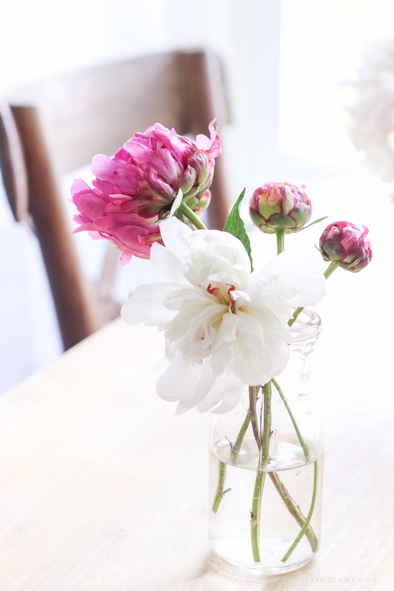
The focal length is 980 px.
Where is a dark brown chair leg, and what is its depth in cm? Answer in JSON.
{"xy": [54, 232], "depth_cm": 103.6}
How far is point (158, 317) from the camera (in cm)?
52.3
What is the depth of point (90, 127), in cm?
116.6
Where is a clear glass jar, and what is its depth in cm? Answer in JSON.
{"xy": [271, 469], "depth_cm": 57.8}
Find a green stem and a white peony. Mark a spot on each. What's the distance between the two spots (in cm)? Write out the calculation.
Green stem: at (261, 475), depth ≈ 57.7 cm
White peony: at (221, 313), depth ≈ 50.3 cm
Gap in the image plane ≈ 10.0 cm
Depth gap = 57.7 − 50.3 = 7.4 cm
Distance = √(gap in the image plane² + depth gap²) = √(10.0² + 7.4²) = 12.4 cm
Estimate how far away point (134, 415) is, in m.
0.808
